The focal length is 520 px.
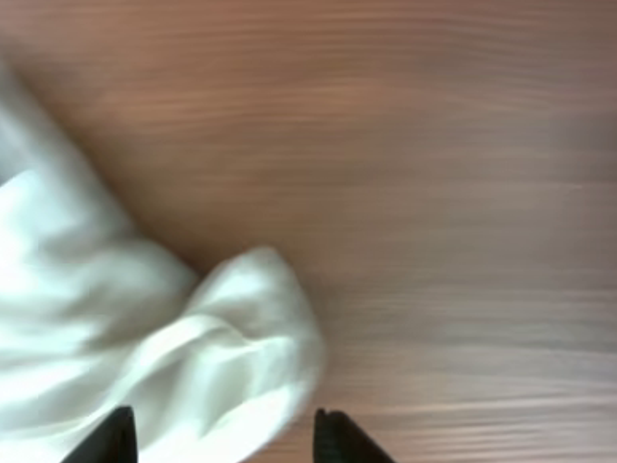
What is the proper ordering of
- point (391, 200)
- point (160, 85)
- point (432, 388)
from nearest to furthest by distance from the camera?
point (160, 85)
point (391, 200)
point (432, 388)

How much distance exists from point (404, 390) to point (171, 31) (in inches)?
6.64

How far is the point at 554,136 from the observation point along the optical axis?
0.21 m

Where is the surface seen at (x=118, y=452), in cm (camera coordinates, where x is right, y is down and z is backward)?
(-2.8, 3.3, -7.2)

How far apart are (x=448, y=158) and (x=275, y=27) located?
8.0 cm

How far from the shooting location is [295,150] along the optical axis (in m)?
0.19

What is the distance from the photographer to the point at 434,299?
215 mm

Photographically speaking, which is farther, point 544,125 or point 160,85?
point 544,125

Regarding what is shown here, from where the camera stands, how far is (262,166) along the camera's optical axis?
192mm

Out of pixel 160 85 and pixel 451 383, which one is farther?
pixel 451 383

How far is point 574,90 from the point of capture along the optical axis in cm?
20.3

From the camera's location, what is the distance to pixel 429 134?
199 mm

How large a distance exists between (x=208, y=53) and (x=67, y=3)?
0.166 ft

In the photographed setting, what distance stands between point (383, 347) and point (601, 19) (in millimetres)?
143

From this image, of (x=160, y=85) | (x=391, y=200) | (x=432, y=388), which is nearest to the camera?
(x=160, y=85)

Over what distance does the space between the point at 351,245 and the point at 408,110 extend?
0.05m

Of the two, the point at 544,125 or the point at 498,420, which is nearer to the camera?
the point at 544,125

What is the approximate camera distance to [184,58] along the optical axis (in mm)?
179

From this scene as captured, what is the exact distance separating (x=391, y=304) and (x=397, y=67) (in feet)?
0.29

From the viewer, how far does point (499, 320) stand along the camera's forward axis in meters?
0.22

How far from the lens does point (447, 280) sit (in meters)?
0.21

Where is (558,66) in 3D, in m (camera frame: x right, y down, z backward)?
(0.089, -0.059, -0.200)

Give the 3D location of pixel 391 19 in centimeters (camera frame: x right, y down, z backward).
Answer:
(2.8, -7.4, -18.7)
